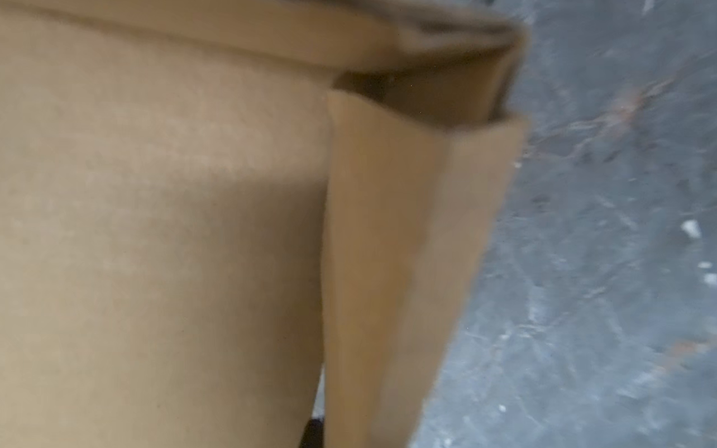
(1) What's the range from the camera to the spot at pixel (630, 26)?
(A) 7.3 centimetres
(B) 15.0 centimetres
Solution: B
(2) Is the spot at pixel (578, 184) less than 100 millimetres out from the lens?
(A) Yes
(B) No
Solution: B
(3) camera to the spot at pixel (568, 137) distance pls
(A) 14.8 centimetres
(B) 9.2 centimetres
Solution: A
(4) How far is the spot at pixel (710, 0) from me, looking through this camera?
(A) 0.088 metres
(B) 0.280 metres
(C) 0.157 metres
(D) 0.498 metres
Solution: C
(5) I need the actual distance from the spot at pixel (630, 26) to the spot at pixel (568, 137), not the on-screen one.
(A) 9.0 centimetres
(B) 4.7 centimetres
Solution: B
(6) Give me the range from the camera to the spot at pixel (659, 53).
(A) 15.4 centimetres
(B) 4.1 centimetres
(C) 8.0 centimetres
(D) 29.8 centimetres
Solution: A
